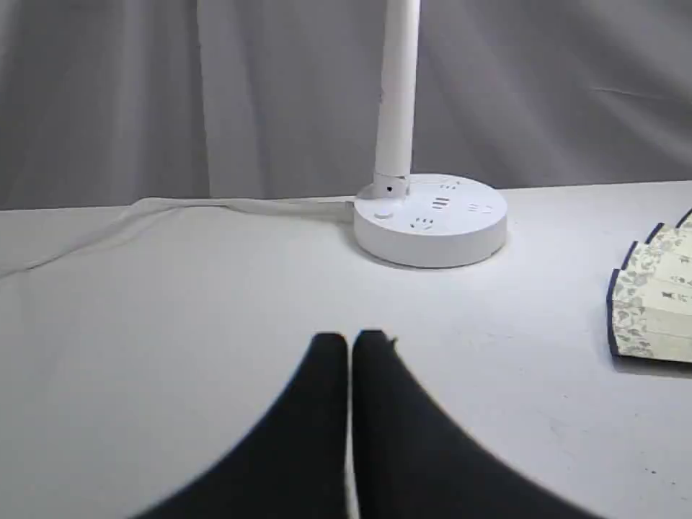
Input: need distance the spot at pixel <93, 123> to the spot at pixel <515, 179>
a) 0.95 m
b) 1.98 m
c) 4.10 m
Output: a
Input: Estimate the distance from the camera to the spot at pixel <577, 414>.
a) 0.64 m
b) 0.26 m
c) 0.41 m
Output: c
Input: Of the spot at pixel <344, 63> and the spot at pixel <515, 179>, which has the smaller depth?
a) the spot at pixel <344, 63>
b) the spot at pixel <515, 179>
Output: a
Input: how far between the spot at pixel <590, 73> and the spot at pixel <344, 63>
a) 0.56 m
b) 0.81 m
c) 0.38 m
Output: a
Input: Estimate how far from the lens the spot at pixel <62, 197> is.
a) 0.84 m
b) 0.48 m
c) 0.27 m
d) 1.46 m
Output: d
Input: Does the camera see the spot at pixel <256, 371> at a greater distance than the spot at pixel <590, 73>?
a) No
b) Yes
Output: a
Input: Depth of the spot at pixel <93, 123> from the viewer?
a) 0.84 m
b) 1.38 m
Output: b
